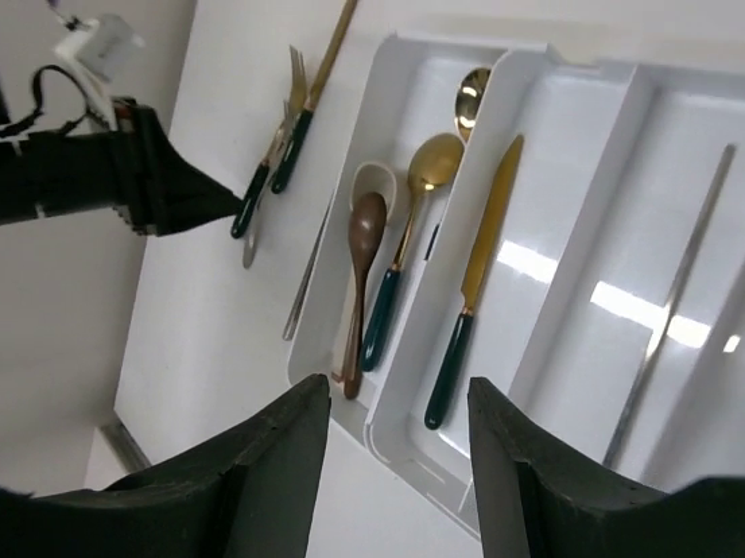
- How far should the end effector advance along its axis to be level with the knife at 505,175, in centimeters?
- 20.1 cm
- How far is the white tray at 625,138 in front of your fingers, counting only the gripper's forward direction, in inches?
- 6.7 in
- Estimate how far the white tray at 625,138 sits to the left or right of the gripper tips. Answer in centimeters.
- 11.4 cm right
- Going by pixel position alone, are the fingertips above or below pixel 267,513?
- Above
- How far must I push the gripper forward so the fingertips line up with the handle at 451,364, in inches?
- 4.7 in
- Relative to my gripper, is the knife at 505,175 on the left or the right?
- Right
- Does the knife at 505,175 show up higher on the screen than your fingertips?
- Yes
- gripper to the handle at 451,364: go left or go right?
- Right
